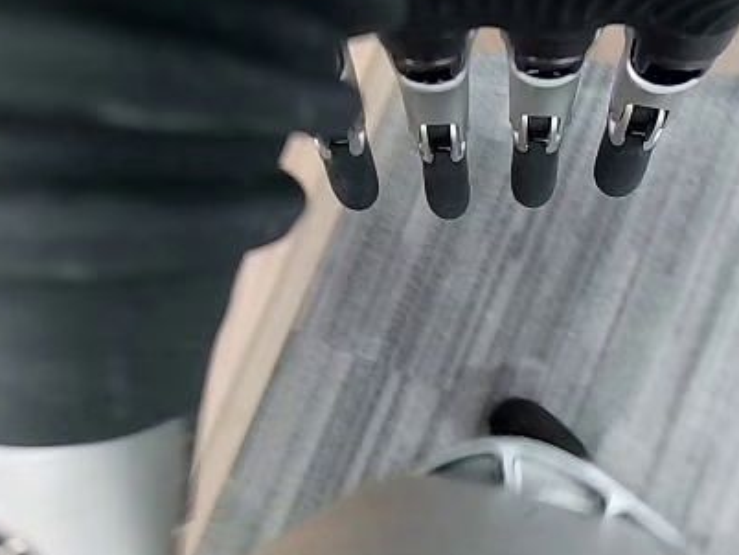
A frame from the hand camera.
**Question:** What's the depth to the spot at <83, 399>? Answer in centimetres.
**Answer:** 8 centimetres.

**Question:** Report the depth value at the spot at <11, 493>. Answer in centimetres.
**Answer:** 9 centimetres.

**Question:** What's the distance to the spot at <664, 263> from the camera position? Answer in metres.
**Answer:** 0.58 metres.

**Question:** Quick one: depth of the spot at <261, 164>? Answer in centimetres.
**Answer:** 7 centimetres.

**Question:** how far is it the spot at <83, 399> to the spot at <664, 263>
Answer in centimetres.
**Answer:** 61 centimetres.

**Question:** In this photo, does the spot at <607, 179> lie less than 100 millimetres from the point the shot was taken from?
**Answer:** No.

